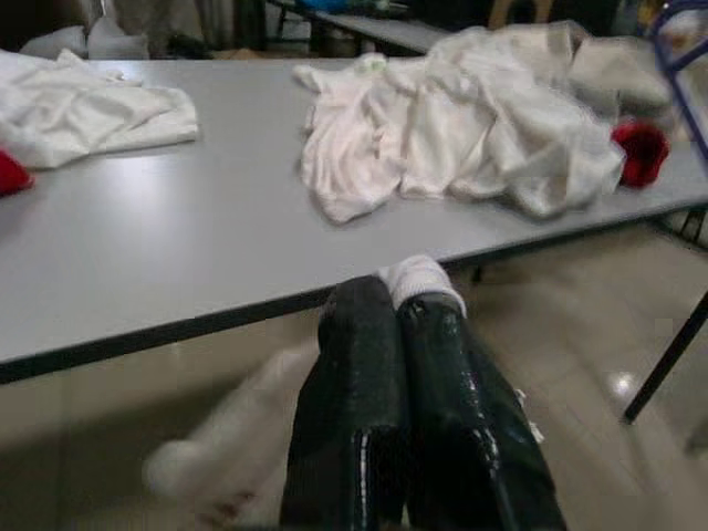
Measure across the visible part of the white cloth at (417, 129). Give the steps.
True span ≈ 28.4 cm
Endpoints: (309, 137), (595, 116)
Span in the image = √((595 - 309)² + (137 - 116)²) = 287 px
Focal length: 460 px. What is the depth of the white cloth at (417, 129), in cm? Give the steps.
Distance from the camera = focal length · true span / span in the image = 460 · 28.4 / 287 = 45.5 cm
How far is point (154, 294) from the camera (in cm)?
29.4
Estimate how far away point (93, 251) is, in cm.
32.3
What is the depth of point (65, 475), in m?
0.894
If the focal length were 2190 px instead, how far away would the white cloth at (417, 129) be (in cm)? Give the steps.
Distance from the camera = focal length · true span / span in the image = 2190 · 28.4 / 287 = 216.7 cm
